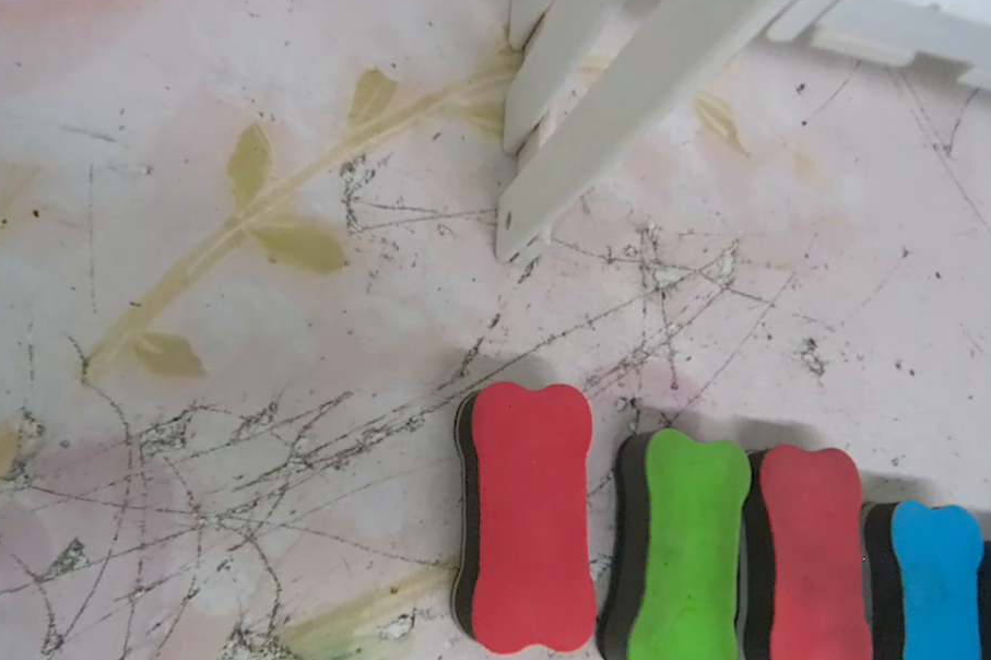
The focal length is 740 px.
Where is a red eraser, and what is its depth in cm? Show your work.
Location: (522, 517)
Opposite edges: (464, 519), (587, 519)
Span in the image = 587 − 464 = 123 px
Actual span ≈ 3.6 cm
Distance = focal length × actual span ÷ span in the image = 740 × 3.6 ÷ 123 = 21.7 cm
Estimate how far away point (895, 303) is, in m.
0.285
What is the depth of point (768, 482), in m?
0.238
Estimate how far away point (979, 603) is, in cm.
25.9
